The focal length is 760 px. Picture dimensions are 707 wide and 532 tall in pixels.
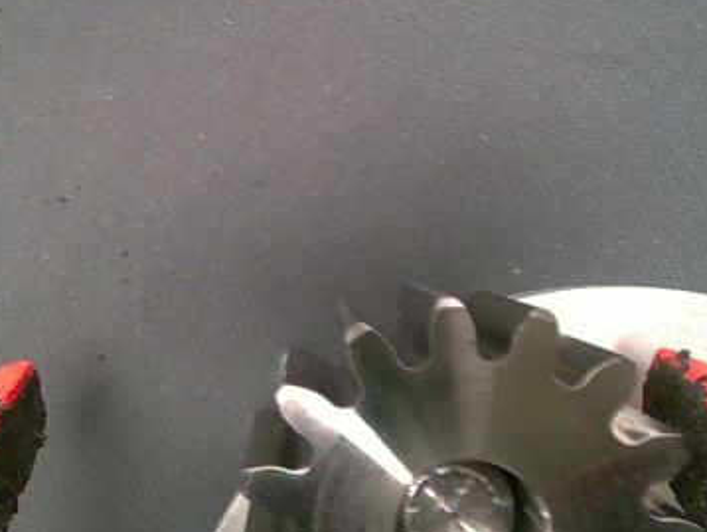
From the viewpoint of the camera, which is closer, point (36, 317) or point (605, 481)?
point (605, 481)

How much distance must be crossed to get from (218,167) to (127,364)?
3.5 cm

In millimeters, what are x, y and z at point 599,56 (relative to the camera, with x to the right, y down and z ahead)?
(39, -33, 121)

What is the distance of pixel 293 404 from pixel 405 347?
0.048 ft

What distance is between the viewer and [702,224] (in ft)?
0.404

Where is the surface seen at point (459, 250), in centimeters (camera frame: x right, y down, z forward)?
(1.6, -0.3, 12.2)

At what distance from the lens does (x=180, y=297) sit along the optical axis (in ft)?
0.397

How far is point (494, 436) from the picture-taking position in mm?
84

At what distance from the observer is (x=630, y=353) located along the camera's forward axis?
0.117 meters

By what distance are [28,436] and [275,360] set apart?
4.0cm

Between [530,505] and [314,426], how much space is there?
2.5cm

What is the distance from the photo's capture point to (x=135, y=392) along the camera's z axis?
4.79 inches

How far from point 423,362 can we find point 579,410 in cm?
1.7

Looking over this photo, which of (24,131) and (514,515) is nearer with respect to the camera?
(514,515)

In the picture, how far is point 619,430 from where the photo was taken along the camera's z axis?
0.281ft

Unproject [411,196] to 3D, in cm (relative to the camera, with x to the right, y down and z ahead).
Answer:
(0.9, -1.1, 12.1)

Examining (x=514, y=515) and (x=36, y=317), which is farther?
(x=36, y=317)

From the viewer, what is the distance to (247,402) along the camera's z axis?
0.401 ft

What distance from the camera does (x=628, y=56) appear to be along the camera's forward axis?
0.121m

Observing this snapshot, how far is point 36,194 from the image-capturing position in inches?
4.69

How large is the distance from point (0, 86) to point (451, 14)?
75mm
